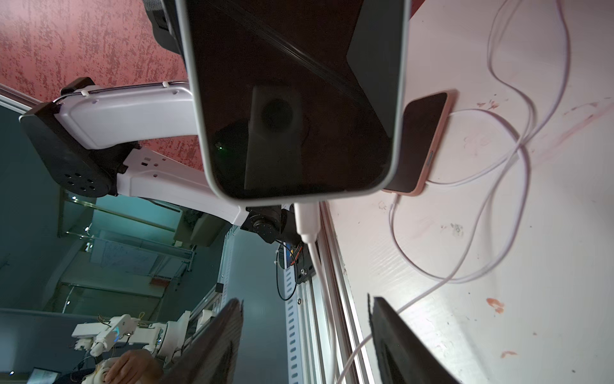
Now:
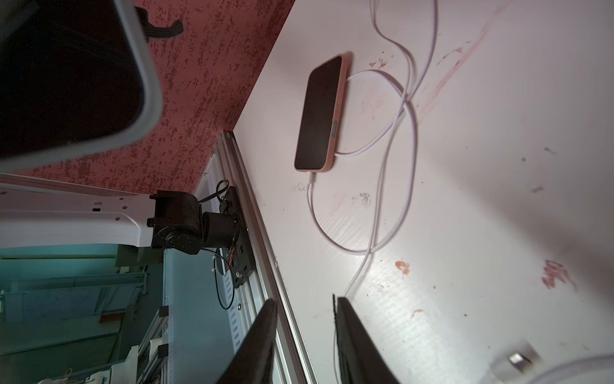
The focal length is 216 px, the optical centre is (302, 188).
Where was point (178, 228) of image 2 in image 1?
[266, 218]
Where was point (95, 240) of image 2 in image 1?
[208, 210]
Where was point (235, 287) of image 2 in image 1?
[297, 283]
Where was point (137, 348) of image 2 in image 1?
[189, 314]
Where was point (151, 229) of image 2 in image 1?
[247, 213]
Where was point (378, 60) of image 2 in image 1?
[488, 101]
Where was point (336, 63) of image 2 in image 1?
[440, 99]
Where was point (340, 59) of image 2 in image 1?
[444, 95]
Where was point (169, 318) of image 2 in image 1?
[222, 295]
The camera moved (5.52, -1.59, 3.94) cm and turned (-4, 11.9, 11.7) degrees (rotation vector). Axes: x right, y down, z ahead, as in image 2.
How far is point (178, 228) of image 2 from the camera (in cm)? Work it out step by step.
Same point in image 1: (266, 218)
Lens distortion: small
Without the rotation = (266, 218) rotated by (4, -11.9, -11.7) degrees = (224, 216)
Parallax in x = 224 - 178 = 46 px
Pixels from centre = 224 - 302 = -78 px
Depth = (focal length × move right - pixels from centre × move ahead) / parallax = (216 × 5.52 - (-78) × 3.94) / 46 = (1192.32 - (-307.32)) / 46 = 1499.64 / 46 = 32.6 cm
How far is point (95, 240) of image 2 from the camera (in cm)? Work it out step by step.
Same point in image 1: (208, 210)
Lens distortion: small
Without the rotation = (208, 210) rotated by (4, -11.9, -11.7) degrees = (156, 222)
Parallax in x = 156 - 95 = 61 px
Pixels from centre = 156 - 302 = -146 px
Depth = (focal length × move right - pixels from centre × move ahead) / parallax = (216 × 5.52 - (-146) × 3.94) / 61 = (1192.32 - (-575.24)) / 61 = 1767.56 / 61 = 29.0 cm
